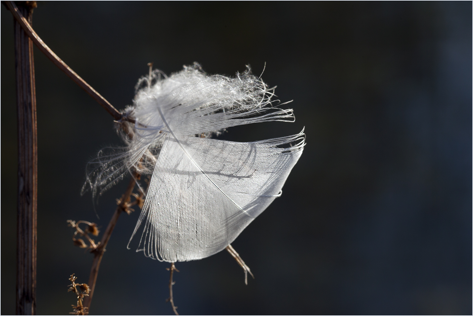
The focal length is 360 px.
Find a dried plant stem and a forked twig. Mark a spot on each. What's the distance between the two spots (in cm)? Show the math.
Dried plant stem: at (106, 239), depth ≈ 9.1 cm
Forked twig: at (240, 262), depth ≈ 9.0 cm
Difference across the image ≈ 3.4 cm
Depth difference = 9.1 − 9.0 = 0.1 cm
Straight-line distance = √(difference across the image² + depth difference²) = √(3.4² + 0.1²) = 3.4 cm
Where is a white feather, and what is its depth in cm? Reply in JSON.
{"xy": [198, 164], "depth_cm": 8.5}
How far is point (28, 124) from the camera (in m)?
0.080
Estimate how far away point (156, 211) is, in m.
0.081
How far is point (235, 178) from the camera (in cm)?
8.4
